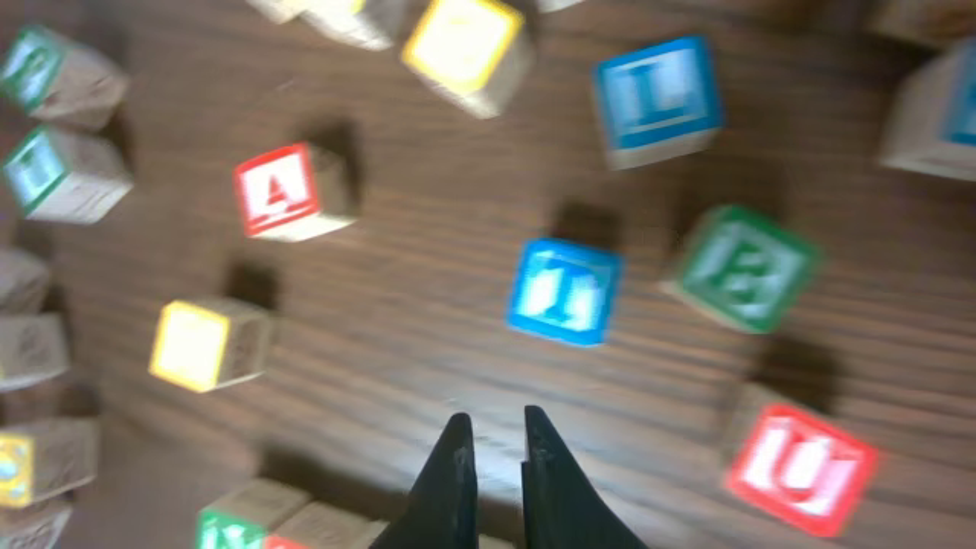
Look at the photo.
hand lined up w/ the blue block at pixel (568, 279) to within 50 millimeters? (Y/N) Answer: Y
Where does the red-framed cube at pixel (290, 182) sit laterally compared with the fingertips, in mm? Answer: left 73 millimeters
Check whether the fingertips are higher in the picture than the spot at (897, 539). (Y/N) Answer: Y
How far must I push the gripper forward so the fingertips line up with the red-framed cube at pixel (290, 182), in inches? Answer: roughly 4.4 inches
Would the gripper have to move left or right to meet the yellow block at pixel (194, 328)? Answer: left
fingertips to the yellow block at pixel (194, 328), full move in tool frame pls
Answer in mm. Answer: left 115 millimeters, down 31 millimeters, forward 96 millimeters
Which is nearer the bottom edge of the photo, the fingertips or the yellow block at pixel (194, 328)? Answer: the fingertips
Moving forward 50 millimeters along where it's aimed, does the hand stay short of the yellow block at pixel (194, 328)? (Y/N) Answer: Y
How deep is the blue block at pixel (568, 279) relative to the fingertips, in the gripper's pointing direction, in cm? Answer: roughly 7.3 centimeters
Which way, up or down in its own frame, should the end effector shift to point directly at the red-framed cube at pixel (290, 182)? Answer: up
